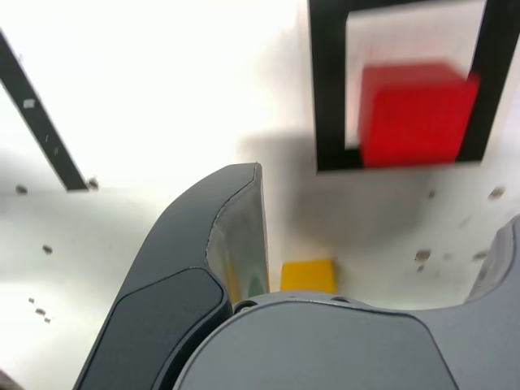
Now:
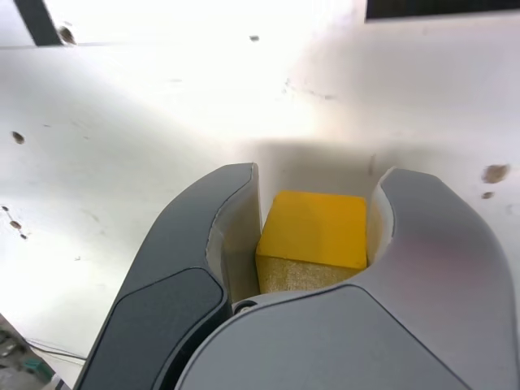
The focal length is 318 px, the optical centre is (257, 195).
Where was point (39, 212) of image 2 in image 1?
[63, 301]
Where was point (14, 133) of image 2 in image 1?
[43, 247]
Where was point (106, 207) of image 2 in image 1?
hidden
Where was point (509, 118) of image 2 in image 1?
[424, 223]
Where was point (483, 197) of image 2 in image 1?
[418, 270]
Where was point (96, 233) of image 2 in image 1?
hidden
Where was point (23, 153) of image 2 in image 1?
[51, 260]
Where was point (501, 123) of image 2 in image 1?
[420, 227]
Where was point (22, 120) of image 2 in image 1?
[52, 238]
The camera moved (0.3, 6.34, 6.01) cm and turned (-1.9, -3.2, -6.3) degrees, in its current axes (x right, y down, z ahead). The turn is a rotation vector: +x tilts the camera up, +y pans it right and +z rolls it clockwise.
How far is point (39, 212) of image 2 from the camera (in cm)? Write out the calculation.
Same point in image 1: (63, 301)
Lens distortion: small
Corrected for the turn = (63, 301) rotated by (1.9, 3.2, 6.3) degrees = (79, 266)
Parallax in y = 266 − 212 = 54 px
Pixels from centre = 266 − 195 = 71 px
Depth = (focal length × move down − pixels from centre × move ahead) ÷ parallax = (318 × 6.34 − 71 × 6.01) ÷ 54 = (2016.12 − 426.71) ÷ 54 = 1589.41 ÷ 54 = 29.4 cm
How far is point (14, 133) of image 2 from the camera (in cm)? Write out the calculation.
Same point in image 1: (43, 247)
Lens distortion: small
Corrected for the turn = (43, 247) rotated by (1.9, 3.2, 6.3) degrees = (65, 213)
Parallax in y = 213 − 133 = 80 px
Pixels from centre = 213 − 195 = 18 px
Depth = (focal length × move down − pixels from centre × move ahead) ÷ parallax = (318 × 6.34 − 18 × 6.01) ÷ 80 = (2016.12 − 108.18) ÷ 80 = 1907.94 ÷ 80 = 23.8 cm
